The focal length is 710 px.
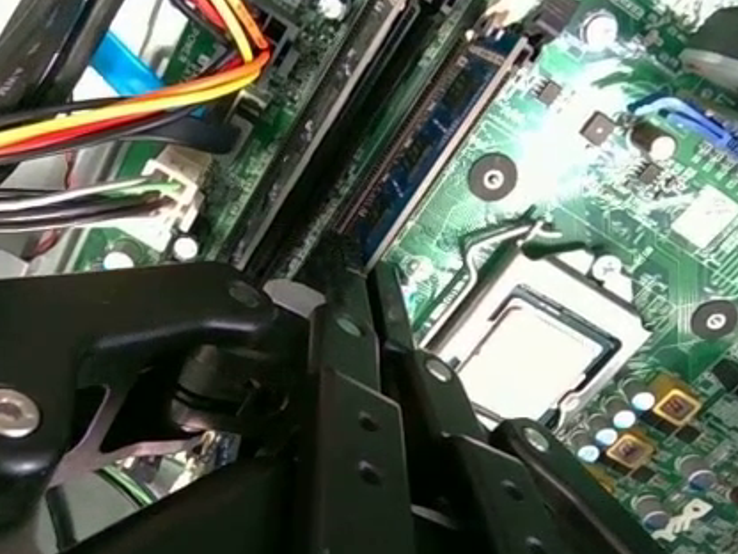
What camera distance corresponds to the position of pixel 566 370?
196 millimetres

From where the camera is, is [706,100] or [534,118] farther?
[534,118]

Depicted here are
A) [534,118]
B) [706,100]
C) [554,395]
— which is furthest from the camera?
[554,395]

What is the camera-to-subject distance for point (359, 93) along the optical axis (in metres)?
0.160

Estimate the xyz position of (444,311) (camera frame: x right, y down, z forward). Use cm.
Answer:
(2.0, 0.9, 19.0)

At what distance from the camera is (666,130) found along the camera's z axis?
0.547ft

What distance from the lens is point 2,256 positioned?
0.185m

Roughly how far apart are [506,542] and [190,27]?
5.15 inches

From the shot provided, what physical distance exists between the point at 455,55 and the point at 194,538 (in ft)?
0.394

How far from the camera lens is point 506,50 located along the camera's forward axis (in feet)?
0.489

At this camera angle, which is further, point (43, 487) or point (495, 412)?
point (495, 412)

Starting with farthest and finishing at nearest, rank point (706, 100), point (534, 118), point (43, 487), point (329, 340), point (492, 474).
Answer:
point (534, 118) → point (706, 100) → point (329, 340) → point (492, 474) → point (43, 487)

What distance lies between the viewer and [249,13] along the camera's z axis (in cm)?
12.6

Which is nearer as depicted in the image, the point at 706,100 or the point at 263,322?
the point at 263,322

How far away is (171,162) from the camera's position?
151 millimetres

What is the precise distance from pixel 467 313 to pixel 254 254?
0.058 metres

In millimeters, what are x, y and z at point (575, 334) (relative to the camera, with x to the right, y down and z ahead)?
(54, 16, 191)

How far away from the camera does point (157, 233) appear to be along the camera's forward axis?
15.5cm

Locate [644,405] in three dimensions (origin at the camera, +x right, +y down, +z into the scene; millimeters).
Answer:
(76, 36, 199)

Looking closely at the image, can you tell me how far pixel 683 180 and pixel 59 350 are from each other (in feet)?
0.502

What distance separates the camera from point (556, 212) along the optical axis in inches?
7.15

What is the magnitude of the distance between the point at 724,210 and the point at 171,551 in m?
0.164

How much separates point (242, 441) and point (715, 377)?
14.9cm
